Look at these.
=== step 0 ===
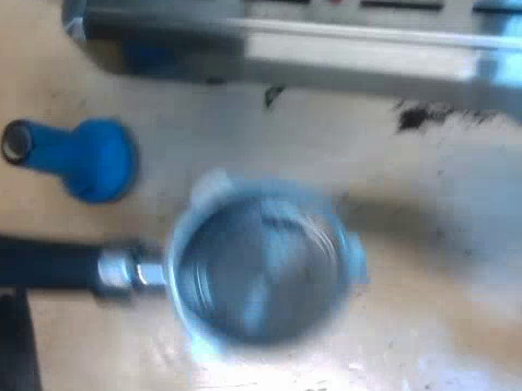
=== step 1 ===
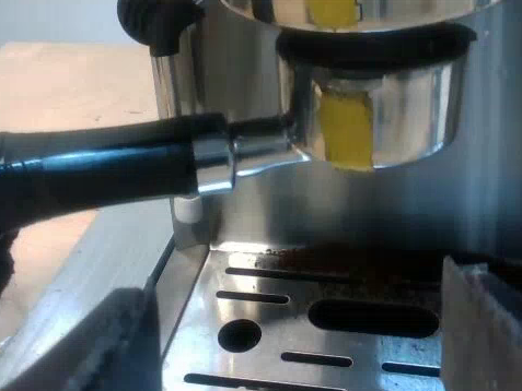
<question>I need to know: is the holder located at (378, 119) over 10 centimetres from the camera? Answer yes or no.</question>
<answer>yes</answer>
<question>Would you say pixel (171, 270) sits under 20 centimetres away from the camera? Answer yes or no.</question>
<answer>no</answer>
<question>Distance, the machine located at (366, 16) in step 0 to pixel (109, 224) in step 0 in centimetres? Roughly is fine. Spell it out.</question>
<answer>twenty centimetres</answer>
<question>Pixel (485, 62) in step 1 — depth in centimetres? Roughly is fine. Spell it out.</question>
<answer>twenty-seven centimetres</answer>
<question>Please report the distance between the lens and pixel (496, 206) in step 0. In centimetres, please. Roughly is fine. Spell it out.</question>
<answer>thirty-one centimetres</answer>
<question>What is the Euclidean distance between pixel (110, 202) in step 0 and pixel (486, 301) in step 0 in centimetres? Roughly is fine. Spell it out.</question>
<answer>twenty-two centimetres</answer>
